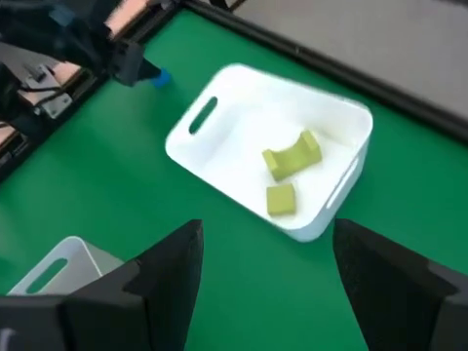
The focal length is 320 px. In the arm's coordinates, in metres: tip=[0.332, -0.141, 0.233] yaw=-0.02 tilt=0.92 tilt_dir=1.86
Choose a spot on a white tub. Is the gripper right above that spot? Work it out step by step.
White tub: at (214, 160)
Spot straight below the gripper: (338, 304)
Error right in the image ≈ -0.129 m
Error up in the image ≈ 0.179 m
Image right, in the arm's axes = (cos(yaw), sin(yaw)) = (cos(-0.02), sin(-0.02)) = (1.000, -0.020)
Image up, in the arm's axes = (-sin(yaw), cos(yaw)) = (0.020, 1.000)
Move = error right × image right + error up × image up = -0.129 × (1.000, -0.020) + 0.179 × (0.020, 1.000) = (-0.125, 0.182) m
Goal = tip + move = (0.332, -0.141) + (-0.125, 0.182) = (0.207, 0.041) m
Length of the move = √((-0.125)² + 0.182²) = 0.221 m
Lined up (within 0.02 m)? 0.221 ≥ 0.02, so no
